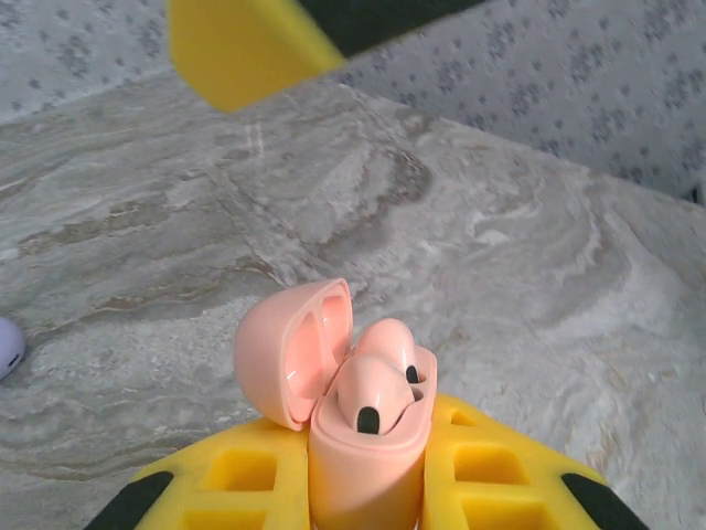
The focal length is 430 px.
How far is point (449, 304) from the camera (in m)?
0.342
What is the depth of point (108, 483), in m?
0.219
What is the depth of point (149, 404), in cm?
25.1
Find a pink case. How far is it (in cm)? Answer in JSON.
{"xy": [295, 359], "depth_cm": 7.8}
